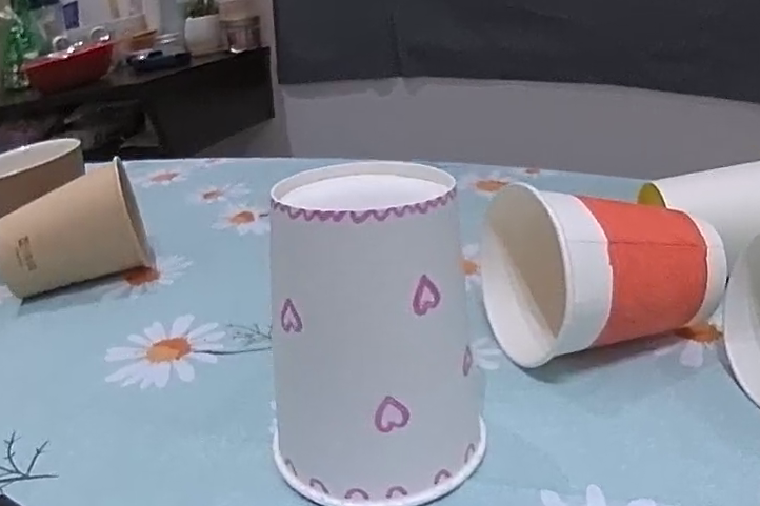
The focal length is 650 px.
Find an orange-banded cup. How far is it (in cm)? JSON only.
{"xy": [576, 276], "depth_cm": 22.9}
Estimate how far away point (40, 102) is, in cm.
86.1
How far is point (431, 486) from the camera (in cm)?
19.7
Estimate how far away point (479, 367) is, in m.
0.265
